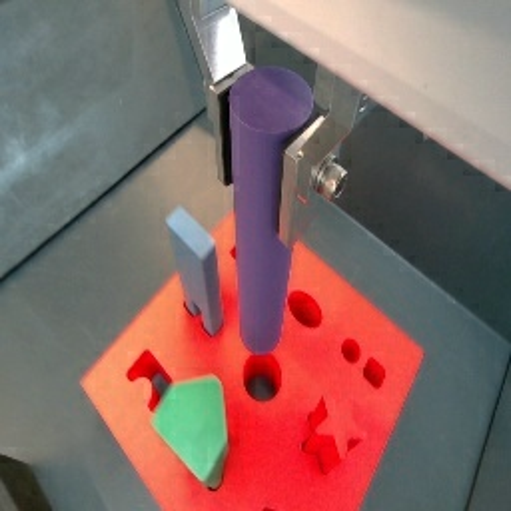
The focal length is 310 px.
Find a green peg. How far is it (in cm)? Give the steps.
Position in the image: (194, 430)
Edges: (156, 432), (226, 432)
Apparent span = 226 − 156 = 70 px
Physical span ≈ 3.8 cm
Distance from the camera = focal length × physical span ÷ apparent span = 310 × 3.8 ÷ 70 = 16.8 cm
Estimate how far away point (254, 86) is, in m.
0.128
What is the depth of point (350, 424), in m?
0.222
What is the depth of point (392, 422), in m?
0.272
